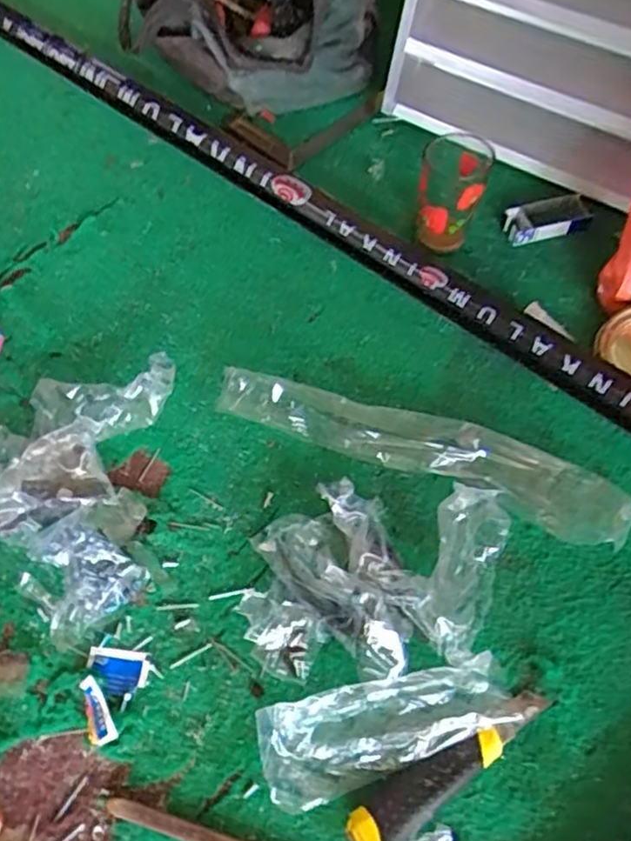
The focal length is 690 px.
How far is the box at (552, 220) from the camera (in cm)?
70.8
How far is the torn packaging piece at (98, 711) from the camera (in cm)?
50.9
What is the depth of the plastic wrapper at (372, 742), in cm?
47.0
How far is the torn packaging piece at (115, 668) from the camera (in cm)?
52.5
